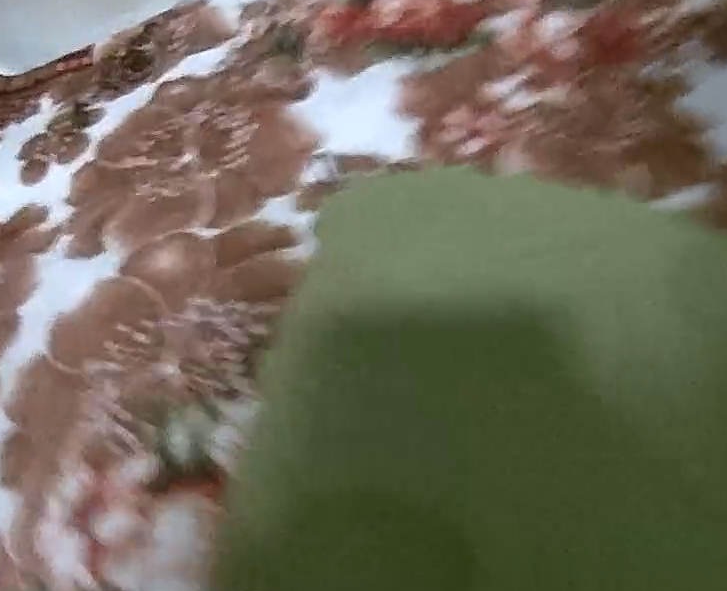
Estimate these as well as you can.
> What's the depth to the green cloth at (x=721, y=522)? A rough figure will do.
approximately 17 centimetres
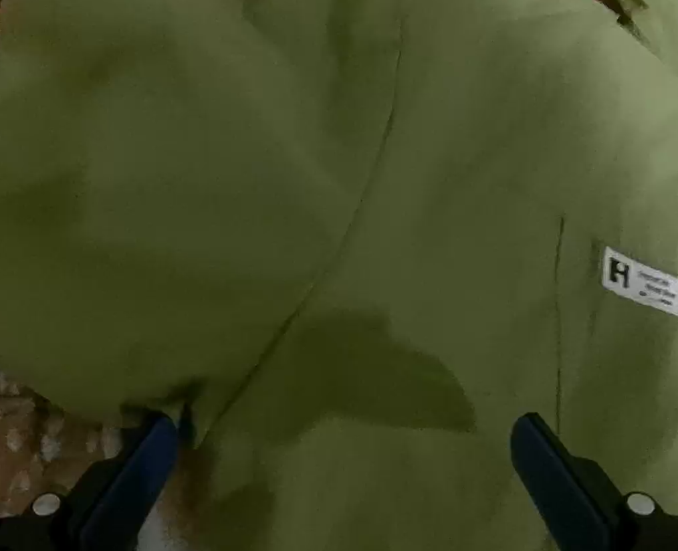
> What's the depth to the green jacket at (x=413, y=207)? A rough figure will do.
approximately 14 centimetres
